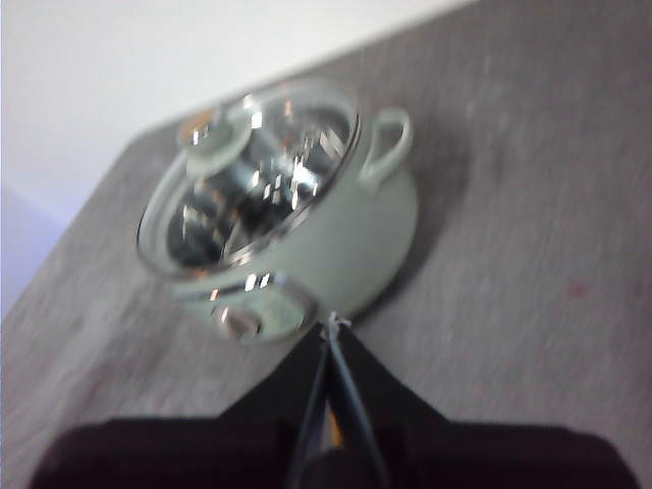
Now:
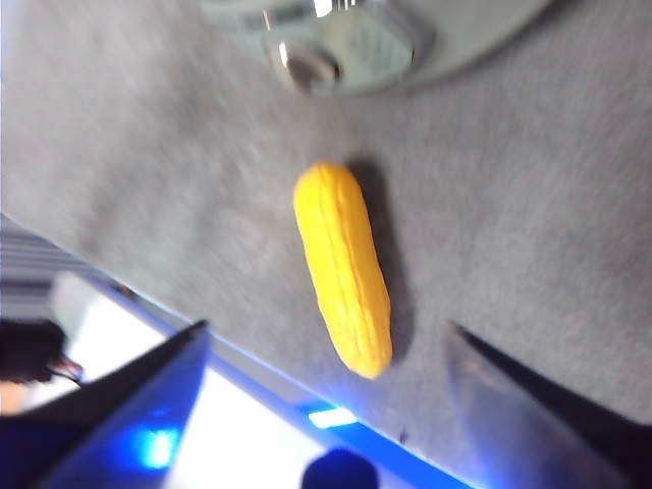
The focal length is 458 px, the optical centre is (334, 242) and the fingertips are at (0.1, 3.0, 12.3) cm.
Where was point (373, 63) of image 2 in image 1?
[280, 321]
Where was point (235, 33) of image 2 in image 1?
[194, 302]
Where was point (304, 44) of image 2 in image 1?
[238, 308]
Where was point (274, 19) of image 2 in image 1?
[220, 293]
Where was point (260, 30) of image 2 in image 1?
[210, 300]
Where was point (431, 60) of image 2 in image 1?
[317, 320]
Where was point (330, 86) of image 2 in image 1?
[253, 335]
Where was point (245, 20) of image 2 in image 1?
[201, 295]
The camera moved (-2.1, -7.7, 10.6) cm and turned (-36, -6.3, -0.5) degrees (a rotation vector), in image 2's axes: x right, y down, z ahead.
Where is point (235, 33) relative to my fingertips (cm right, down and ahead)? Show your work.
Match in image 1: (194, 302)
Lens distortion: small
Without the rotation = (194, 302) rotated by (36, 6.3, 0.5) degrees = (236, -6)
Disparity in y = -6 − 33 = -39 px
Pixels from centre = -6 − 242 = -248 px
Depth = (focal length × move down − pixels from centre × move ahead) ÷ disparity = (458 × (-7.7) − (-248) × 10.6) ÷ (-39) = (-3526.6 − (-2628.8)) ÷ (-39) = -897.8 ÷ (-39) = 23.0 cm
Right of the camera = (x − centre x) × depth ÷ focal length = (235 − 334) × 23.0 ÷ 458 = -5.0 cm
Down from the camera = (y − centre y) × depth ÷ focal length = (33 − 242) × 23.0 ÷ 458 = -10.5 cm
Offset = (right, down, depth) − fingertips = (-5.0, -10.5, 23.0) − (0.1, 3.0, 12.3) = (-5.1, -13.5, 10.7) cm
Between the fingers? no
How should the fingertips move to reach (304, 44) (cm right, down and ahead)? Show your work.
Match in image 1: (238, 308)
Lens distortion: small
Without the rotation = (238, 308) rotated by (36, 6.3, 0.5) degrees = (284, 1)
Disparity in y = 1 − 44 = -43 px
Pixels from centre = 1 − 242 = -241 px
Depth = (focal length × move down − pixels from centre × move ahead) ÷ disparity = (458 × (-7.7) − (-241) × 10.6) ÷ (-43) = (-3526.6 − (-2554.6)) ÷ (-43) = -972 ÷ (-43) = 22.6 cm
Right of the camera = (x − centre x) × depth ÷ focal length = (304 − 334) × 22.6 ÷ 458 = -1.5 cm
Down from the camera = (y − centre y) × depth ÷ focal length = (44 − 242) × 22.6 ÷ 458 = -9.8 cm
Offset = (right, down, depth) − fingertips = (-1.5, -9.8, 22.6) − (0.1, 3.0, 12.3) = (-1.6, -12.8, 10.3) cm
Between the fingers? no
